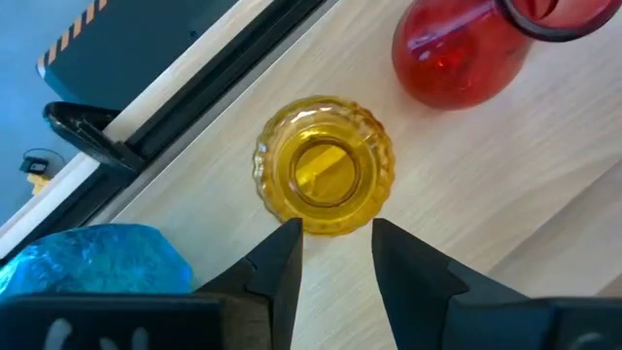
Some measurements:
- In a mirror-image copy of this picture, where would the red vase at [463, 39] be relative to the small yellow vase at [325, 159]: left or right?
= left
- From the camera's view, if a tape measure were pulled out from the red vase at [463, 39] to reach the gripper, which way would it extend, right or left?
= left
